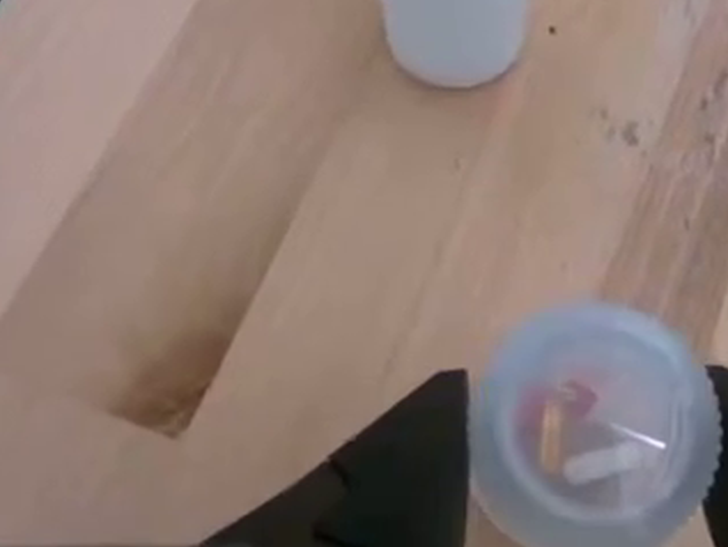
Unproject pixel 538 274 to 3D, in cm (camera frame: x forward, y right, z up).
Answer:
(15.5, 3.7, 0.0)

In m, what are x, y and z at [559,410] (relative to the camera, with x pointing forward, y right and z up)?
(0.092, 0.025, -0.018)

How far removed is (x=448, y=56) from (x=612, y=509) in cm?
11.1

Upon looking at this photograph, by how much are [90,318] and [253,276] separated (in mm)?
34

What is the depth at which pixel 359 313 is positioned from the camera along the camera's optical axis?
158 mm

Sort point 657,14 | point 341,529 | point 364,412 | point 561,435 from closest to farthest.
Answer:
point 341,529, point 561,435, point 364,412, point 657,14

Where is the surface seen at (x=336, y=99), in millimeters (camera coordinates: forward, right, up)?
(177, -6, 40)

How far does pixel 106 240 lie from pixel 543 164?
96mm

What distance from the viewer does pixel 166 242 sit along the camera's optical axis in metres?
0.170

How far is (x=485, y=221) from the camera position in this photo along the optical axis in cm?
16.1

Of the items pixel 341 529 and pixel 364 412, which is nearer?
pixel 341 529

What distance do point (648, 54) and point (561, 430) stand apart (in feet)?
0.380

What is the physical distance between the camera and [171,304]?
16.4 centimetres

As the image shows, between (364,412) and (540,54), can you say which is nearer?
(364,412)

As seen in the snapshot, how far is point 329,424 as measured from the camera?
150 millimetres

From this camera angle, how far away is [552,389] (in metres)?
0.093

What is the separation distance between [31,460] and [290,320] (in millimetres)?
55

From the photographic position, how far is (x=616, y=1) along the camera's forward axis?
6.93 inches

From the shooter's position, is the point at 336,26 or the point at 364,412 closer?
the point at 364,412

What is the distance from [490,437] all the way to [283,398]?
0.067 meters

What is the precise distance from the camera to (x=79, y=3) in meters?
0.196

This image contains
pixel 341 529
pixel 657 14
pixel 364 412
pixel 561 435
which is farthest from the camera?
pixel 657 14

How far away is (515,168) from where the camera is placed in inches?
6.46
